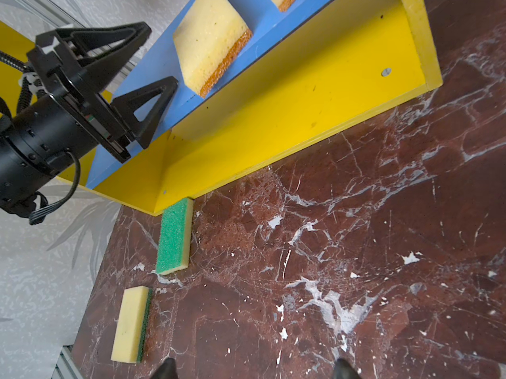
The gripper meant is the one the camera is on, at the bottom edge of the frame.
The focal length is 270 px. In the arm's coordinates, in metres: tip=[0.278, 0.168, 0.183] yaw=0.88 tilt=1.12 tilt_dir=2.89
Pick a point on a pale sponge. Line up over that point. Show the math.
Pale sponge: pixel (211, 35)
Where the gripper would land: (397, 367)
Offset right in the image ≈ -0.044 m
Offset up in the image ≈ 0.243 m
Image right, in the arm's axes = (cos(yaw), sin(yaw)) = (cos(0.88), sin(0.88)) = (0.637, 0.771)
Image up, in the arm's axes = (-sin(yaw), cos(yaw)) = (-0.771, 0.637)
Move = offset right × image right + offset up × image up = -0.044 × (0.637, 0.771) + 0.243 × (-0.771, 0.637) = (-0.215, 0.121) m
New position = tip + move = (0.278, 0.168) + (-0.215, 0.121) = (0.063, 0.289) m
Distance to move = √((-0.215)² + 0.121²) = 0.247 m
Lined up to begin with (within 0.02 m)? 0.247 ≥ 0.02, so no
